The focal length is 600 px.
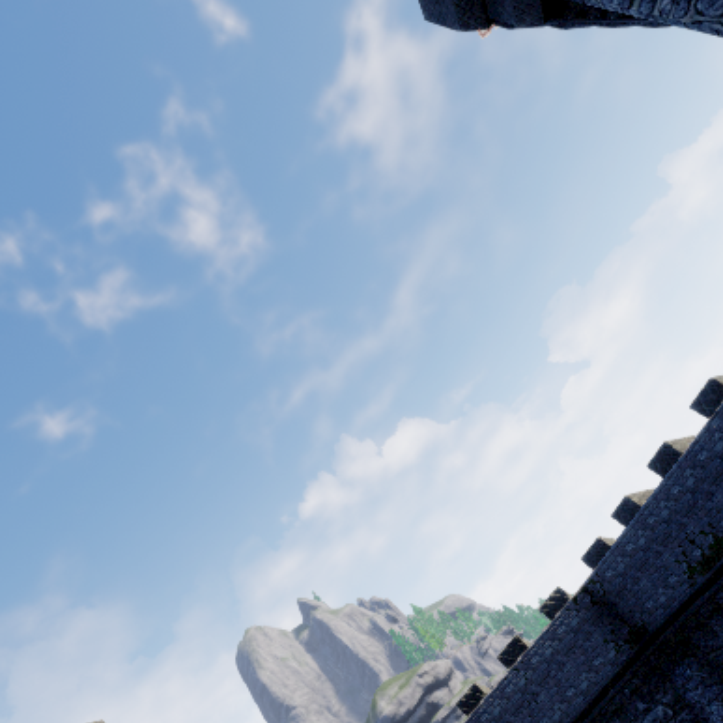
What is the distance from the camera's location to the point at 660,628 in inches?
788

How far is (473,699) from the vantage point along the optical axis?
83.6ft

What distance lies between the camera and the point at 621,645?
2074 cm

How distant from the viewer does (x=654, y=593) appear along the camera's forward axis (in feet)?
65.0

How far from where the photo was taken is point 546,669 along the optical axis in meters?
21.2

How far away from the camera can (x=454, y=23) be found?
1547 centimetres

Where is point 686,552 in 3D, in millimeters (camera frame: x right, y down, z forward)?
(9841, 5989, 18654)

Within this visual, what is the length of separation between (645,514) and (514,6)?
1462 centimetres

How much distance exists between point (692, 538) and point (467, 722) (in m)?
10.5

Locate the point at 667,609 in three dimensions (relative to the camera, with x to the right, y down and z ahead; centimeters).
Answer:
(991, 828, 1965)

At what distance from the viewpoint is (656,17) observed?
13.0 metres

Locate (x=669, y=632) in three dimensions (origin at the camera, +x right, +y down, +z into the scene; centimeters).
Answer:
(1015, 916, 1991)

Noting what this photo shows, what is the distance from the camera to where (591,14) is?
15.4 metres

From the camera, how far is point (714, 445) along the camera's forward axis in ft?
56.6

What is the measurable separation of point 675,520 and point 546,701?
8.21 metres

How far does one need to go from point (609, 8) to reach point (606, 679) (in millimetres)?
19833

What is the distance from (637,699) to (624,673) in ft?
3.21
